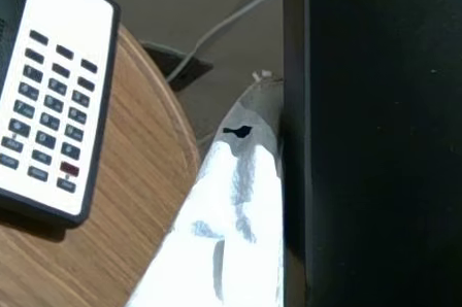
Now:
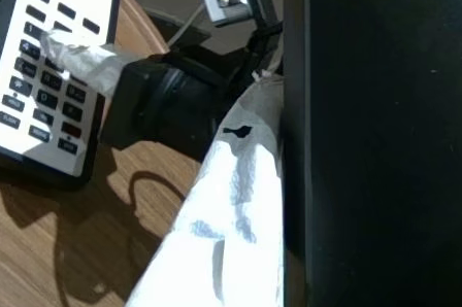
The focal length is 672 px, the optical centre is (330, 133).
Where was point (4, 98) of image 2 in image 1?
[3, 140]
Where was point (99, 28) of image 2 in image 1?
[97, 67]
